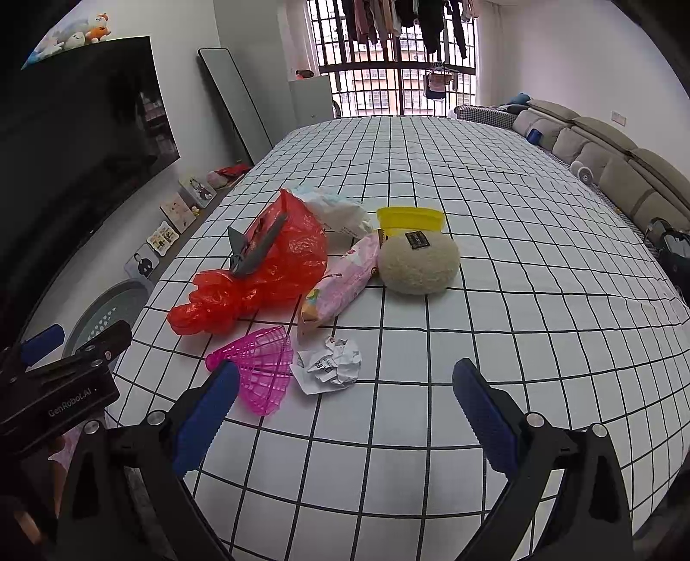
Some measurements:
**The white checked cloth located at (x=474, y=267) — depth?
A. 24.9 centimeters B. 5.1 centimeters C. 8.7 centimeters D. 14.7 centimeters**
A

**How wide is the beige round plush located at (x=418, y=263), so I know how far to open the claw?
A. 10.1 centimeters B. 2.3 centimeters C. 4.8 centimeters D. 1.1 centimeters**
C

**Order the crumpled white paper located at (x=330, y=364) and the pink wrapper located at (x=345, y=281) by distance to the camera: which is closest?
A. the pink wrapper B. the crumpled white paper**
B

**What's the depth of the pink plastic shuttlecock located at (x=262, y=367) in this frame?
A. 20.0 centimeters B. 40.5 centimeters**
A

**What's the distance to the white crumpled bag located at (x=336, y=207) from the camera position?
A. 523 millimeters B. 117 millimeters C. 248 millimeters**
C

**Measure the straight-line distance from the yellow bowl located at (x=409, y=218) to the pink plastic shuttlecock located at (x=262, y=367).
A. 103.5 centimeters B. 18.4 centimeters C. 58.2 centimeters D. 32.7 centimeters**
B

